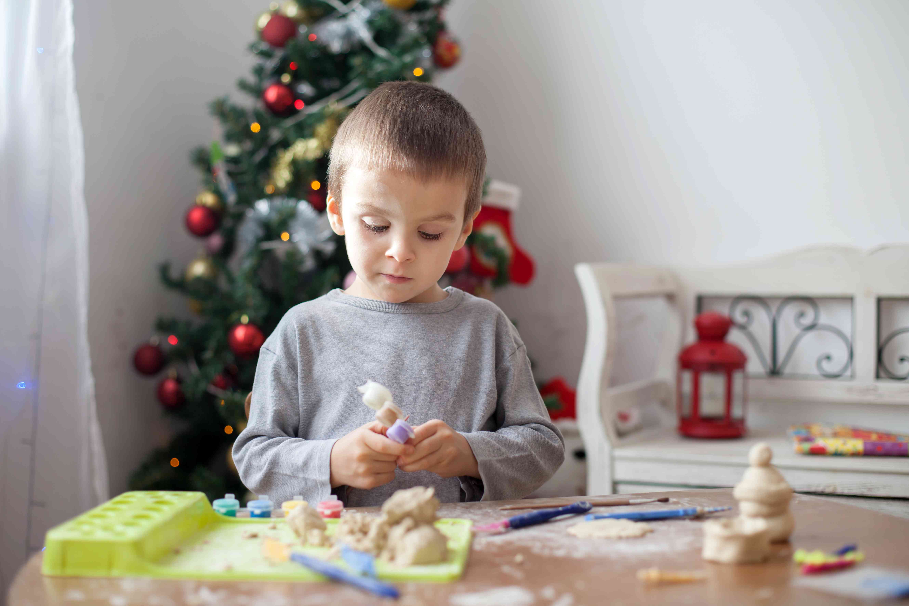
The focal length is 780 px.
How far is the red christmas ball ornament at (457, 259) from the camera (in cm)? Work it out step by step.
Opposite edges: (464, 245), (453, 273)
Physical size across the line of sight ≈ 7.0 cm
Size in pixels = sqrt((464 - 453)^2 + (273 - 245)^2) = 30 px
Distance = focal length * physical size / size in pixels = 780 * 7.0 / 30 = 182.0 cm
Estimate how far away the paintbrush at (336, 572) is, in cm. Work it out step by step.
Opposite edges: (263, 546), (397, 597)
Physical size across the line of sight ≈ 10.1 cm
Size in pixels = sqrt((397 - 263)^2 + (597 - 546)^2) = 143 px
Distance = focal length * physical size / size in pixels = 780 * 10.1 / 143 = 55.1 cm
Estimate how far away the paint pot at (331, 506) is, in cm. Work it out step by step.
Opposite edges: (315, 507), (343, 507)
Physical size across the line of sight ≈ 2.5 cm
Size in pixels = 343 - 315 = 28 px
Distance = focal length * physical size / size in pixels = 780 * 2.5 / 28 = 69.6 cm
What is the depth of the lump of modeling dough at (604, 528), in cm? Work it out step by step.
Opposite edges: (567, 528), (652, 529)
Physical size across the line of sight ≈ 7.3 cm
Size in pixels = sqrt((652 - 567)^2 + (529 - 528)^2) = 85 px
Distance = focal length * physical size / size in pixels = 780 * 7.3 / 85 = 67.0 cm
